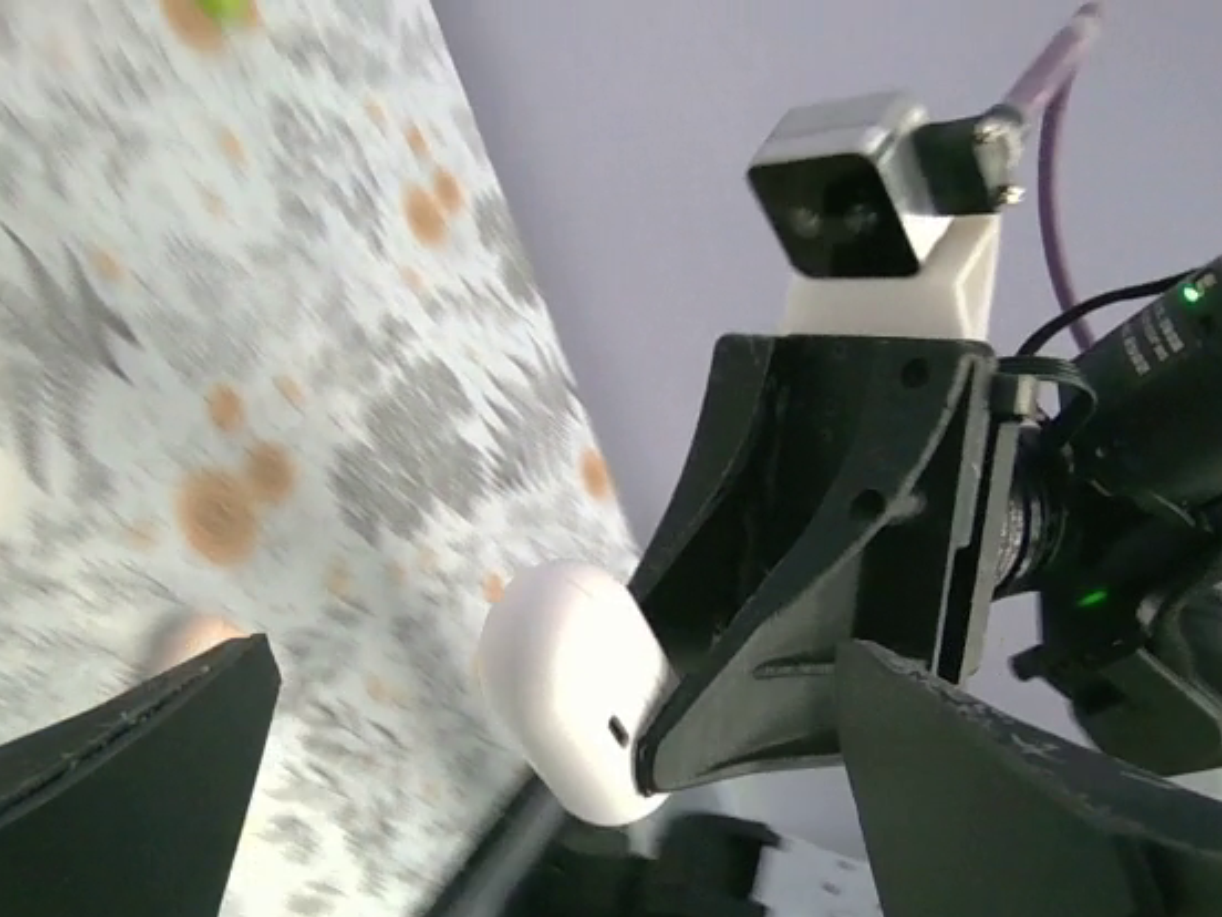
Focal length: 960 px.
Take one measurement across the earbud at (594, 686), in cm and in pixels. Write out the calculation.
True size: about 3.7 cm
Edges: (516, 739), (658, 644)
Size in the image = sqrt((658 - 516)^2 + (739 - 644)^2) = 171 px
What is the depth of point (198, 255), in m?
0.466
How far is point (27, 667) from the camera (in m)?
0.362
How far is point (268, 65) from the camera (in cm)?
53.2
